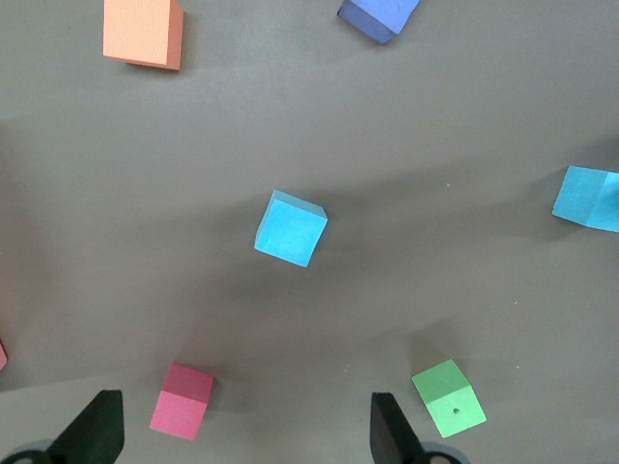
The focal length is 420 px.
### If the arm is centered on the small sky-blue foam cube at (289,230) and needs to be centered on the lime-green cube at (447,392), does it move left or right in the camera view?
right

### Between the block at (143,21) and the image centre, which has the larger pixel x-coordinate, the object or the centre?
the centre

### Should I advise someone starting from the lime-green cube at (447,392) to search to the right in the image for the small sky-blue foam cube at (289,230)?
no

